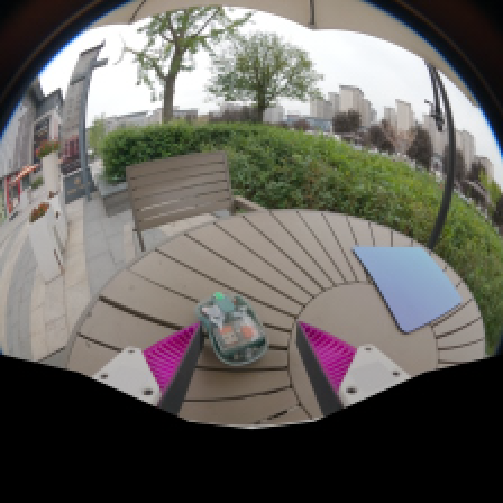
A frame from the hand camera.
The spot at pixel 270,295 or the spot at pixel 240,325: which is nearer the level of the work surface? the spot at pixel 270,295
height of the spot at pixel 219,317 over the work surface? 31 millimetres
